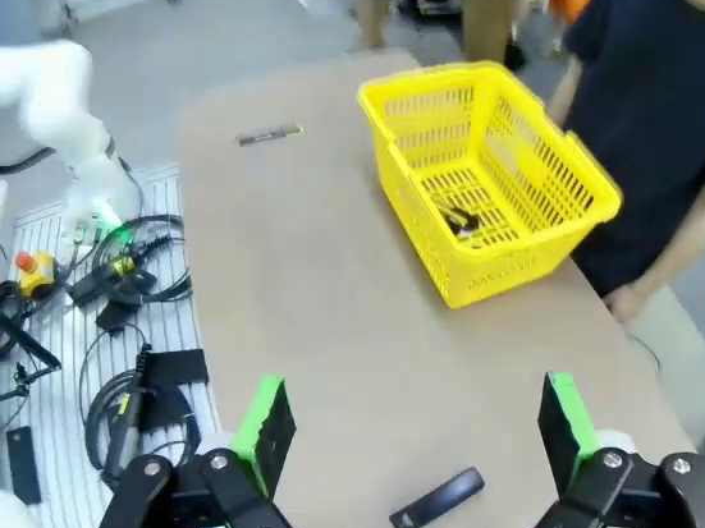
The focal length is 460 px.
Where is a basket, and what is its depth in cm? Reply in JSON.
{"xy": [467, 139], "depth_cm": 83.4}
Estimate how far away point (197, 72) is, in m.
2.57
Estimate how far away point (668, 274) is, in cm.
78.1
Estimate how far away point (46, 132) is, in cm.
61.7
